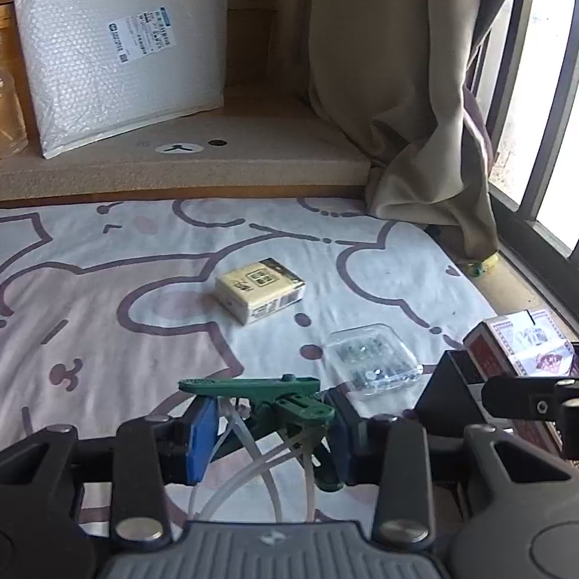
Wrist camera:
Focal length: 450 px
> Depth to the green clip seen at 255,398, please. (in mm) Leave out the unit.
140
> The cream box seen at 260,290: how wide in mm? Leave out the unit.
79
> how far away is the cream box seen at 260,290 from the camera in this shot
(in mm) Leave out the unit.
424
